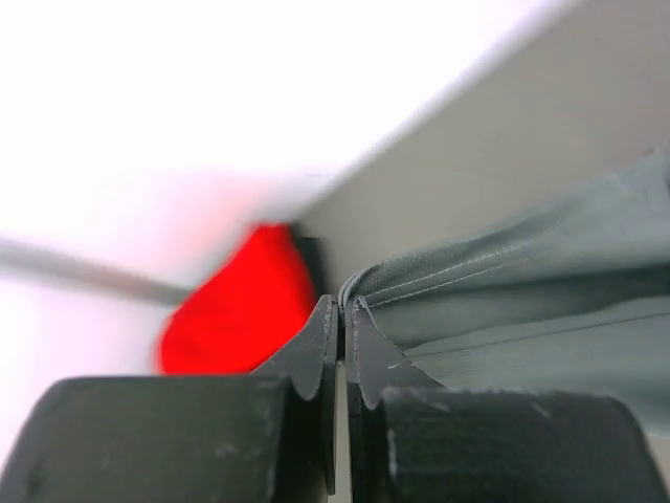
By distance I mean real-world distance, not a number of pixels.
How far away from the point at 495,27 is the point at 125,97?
1.497ft

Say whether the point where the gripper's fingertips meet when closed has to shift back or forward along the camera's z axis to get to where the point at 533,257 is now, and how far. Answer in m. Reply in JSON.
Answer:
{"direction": "forward", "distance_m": 0.207}

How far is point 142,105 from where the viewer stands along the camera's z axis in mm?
455

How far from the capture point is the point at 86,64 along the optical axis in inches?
15.90

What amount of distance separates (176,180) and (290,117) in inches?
6.96

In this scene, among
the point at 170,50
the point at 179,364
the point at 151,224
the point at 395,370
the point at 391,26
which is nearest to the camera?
the point at 395,370

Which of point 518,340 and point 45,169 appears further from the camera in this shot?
point 45,169

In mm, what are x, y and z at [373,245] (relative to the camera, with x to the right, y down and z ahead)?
(46, -9, 574)

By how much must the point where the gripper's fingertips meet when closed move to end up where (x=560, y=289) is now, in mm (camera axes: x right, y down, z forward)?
(188, 13, 200)

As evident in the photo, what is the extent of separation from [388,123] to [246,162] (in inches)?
8.32

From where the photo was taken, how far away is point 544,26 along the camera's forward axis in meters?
0.52

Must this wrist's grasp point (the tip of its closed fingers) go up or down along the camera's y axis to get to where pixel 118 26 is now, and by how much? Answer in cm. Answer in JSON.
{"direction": "up", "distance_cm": 23.5}

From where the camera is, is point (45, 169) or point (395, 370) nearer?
point (395, 370)

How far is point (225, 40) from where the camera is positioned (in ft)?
1.41

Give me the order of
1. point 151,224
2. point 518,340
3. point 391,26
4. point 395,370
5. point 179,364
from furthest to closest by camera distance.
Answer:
1. point 151,224
2. point 179,364
3. point 391,26
4. point 518,340
5. point 395,370

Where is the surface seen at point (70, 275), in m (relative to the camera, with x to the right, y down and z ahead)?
(-0.401, 0.034, 0.602)

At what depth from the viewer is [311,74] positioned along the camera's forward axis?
19.37 inches

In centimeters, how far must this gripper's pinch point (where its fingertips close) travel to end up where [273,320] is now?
38.8

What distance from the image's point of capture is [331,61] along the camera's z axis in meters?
0.49

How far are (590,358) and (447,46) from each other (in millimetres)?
403

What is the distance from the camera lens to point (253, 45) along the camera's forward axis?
442mm

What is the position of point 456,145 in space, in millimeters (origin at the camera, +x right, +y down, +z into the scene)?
(155, -142, 543)

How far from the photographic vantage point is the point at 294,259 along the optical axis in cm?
58.4

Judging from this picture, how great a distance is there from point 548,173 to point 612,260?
6.13 inches

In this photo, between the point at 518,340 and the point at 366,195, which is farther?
the point at 366,195

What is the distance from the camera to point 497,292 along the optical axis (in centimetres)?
35.9

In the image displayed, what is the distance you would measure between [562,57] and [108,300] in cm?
72.3
